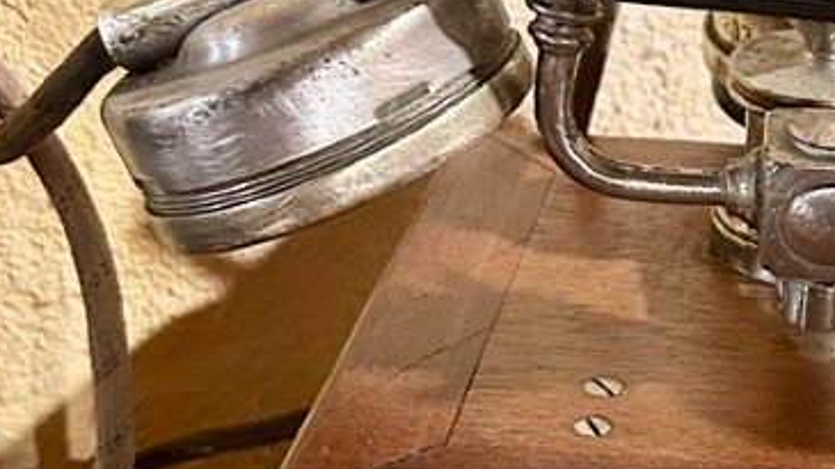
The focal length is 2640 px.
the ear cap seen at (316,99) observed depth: 40.4 cm
